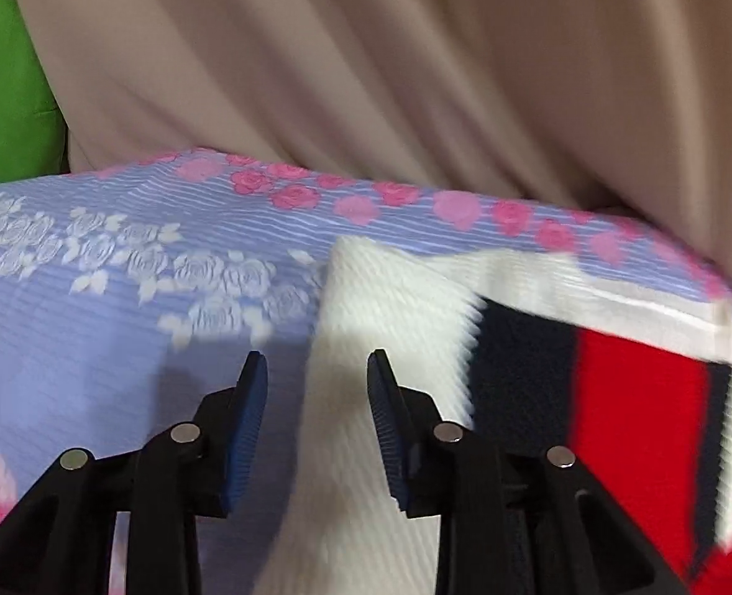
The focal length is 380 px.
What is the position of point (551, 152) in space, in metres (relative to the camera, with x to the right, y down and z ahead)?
(0.152, -0.111, 0.265)

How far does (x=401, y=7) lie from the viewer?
0.627ft

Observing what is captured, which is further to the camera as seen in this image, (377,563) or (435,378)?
(435,378)

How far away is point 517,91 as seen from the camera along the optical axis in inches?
9.22

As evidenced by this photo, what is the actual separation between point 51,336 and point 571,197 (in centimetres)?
36.9

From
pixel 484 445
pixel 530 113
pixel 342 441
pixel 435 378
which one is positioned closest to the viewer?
pixel 484 445

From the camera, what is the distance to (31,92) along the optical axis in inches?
7.95

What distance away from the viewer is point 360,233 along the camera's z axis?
0.225 metres

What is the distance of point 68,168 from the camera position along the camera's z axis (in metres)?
0.301

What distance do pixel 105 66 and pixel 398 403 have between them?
334mm

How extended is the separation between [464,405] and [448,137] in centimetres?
20.7

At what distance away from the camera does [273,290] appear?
0.175 metres

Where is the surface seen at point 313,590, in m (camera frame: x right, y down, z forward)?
(-0.012, 0.089, 0.091)

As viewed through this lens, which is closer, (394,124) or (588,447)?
(588,447)

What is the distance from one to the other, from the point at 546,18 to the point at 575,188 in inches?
5.74

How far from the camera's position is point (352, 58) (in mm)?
228

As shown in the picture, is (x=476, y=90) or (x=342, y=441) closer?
(x=342, y=441)

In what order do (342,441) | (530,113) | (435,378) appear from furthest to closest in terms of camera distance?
(530,113), (435,378), (342,441)

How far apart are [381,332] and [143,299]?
0.111m

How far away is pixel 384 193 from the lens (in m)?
0.264

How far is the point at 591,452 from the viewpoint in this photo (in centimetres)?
12.9

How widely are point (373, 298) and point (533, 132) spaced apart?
0.689ft

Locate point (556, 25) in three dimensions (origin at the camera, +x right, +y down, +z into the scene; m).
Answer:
(0.127, -0.163, 0.173)
